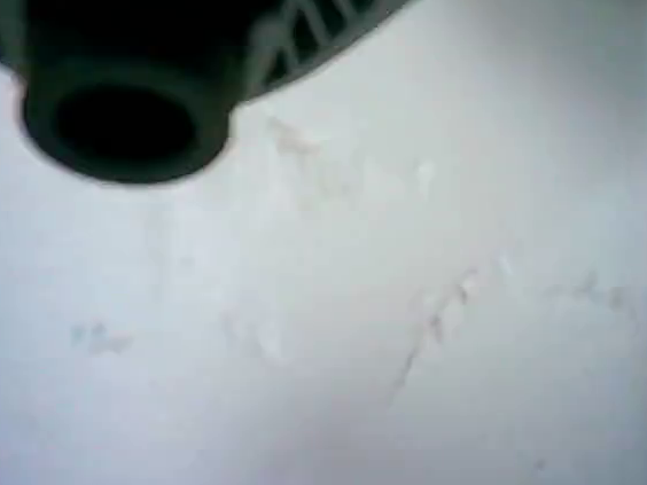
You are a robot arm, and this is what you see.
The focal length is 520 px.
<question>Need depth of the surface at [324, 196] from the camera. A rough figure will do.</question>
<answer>roughly 220 mm</answer>
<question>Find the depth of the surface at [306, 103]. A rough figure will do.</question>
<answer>roughly 214 mm</answer>
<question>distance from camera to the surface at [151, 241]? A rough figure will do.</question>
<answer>roughly 217 mm</answer>
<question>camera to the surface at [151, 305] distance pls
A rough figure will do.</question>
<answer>roughly 220 mm</answer>
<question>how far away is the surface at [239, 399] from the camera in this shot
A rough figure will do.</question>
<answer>roughly 229 mm</answer>
